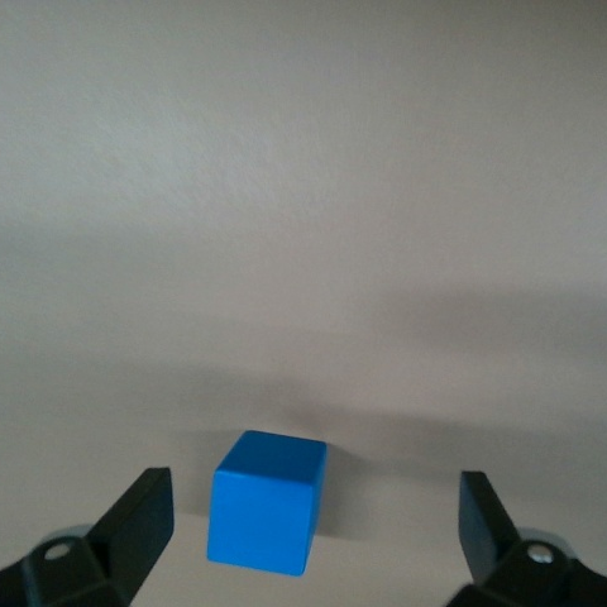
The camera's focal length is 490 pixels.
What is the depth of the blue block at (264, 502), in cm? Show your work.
Physical size ≈ 6.6 cm
Endpoints: (254, 570), (275, 433)
Size in pixels = √((275 − 254)² + (570 − 433)²) = 139 px
Distance = focal length × physical size / size in pixels = 490 × 6.6 / 139 = 23.3 cm
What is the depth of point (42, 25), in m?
0.246
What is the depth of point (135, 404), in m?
0.275
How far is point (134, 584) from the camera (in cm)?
12.4
